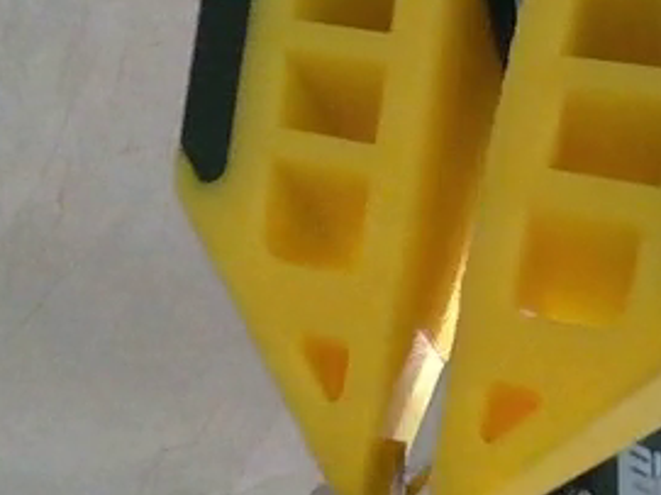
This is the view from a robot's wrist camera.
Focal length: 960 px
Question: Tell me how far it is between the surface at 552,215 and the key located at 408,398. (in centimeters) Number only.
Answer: 2.5

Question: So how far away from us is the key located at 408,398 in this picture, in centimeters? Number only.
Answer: 9.8

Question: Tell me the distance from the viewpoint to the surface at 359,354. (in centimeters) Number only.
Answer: 9.2

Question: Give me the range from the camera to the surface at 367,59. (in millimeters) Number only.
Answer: 91

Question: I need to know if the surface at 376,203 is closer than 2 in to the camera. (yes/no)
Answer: no

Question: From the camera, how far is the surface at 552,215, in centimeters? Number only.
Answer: 8.5

